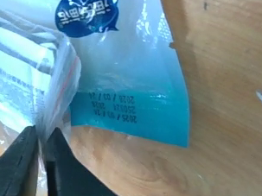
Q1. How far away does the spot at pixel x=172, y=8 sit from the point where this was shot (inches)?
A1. Around 4 inches

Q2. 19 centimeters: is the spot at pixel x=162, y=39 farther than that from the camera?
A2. No

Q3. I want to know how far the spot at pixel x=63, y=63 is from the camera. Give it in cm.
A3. Around 12 centimeters

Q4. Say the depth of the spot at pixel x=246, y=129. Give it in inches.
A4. Around 4 inches

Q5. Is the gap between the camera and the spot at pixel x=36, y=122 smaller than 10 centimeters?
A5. No

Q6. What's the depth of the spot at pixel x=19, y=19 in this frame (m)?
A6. Around 0.12 meters

